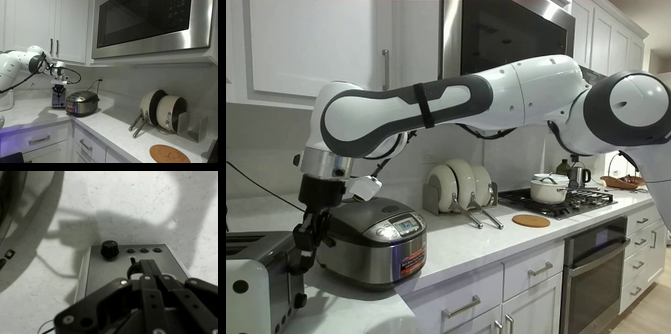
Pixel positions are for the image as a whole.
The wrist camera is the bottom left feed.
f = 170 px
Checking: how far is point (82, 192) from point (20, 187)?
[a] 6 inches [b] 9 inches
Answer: a
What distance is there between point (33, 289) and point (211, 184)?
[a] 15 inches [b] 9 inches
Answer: a
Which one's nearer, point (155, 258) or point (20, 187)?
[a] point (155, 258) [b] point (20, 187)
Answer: b
